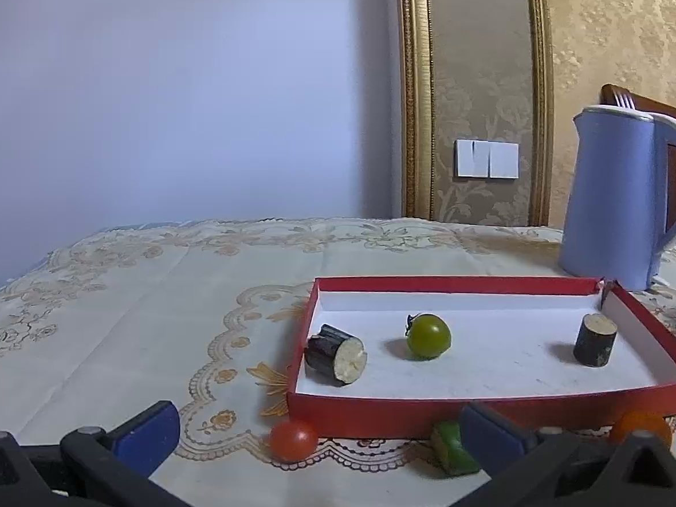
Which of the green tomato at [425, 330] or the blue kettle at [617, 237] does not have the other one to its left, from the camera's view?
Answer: the green tomato
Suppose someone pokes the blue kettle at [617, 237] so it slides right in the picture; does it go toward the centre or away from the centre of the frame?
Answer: away from the centre
